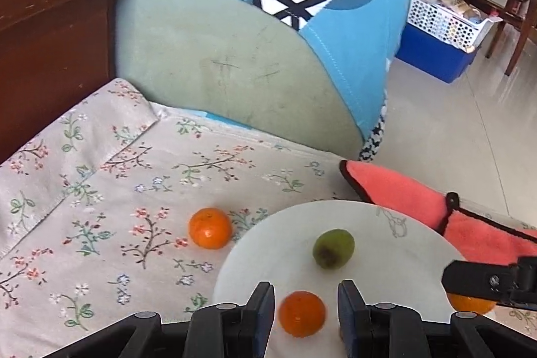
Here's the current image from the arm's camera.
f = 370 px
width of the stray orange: 3 centimeters
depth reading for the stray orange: 26 centimeters
